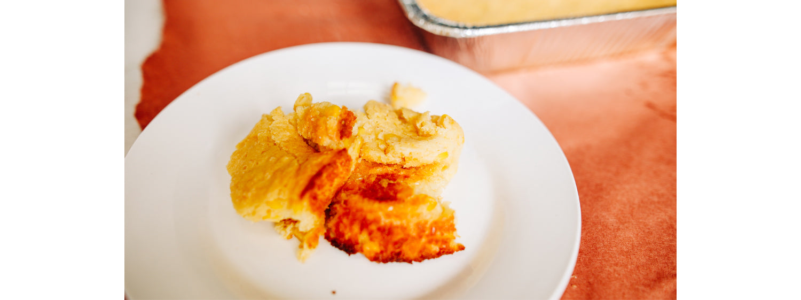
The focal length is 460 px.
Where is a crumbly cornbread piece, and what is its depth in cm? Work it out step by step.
Position in the image: (399, 189)
Opposite edges: (376, 260), (423, 114)
Apparent size = √((423 − 376)² + (260 − 114)²) = 153 px
True size ≈ 7.8 cm
Depth = focal length × true size / apparent size = 460 × 7.8 / 153 = 23.5 cm
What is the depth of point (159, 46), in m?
0.33
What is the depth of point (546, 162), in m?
0.26
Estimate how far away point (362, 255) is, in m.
0.24
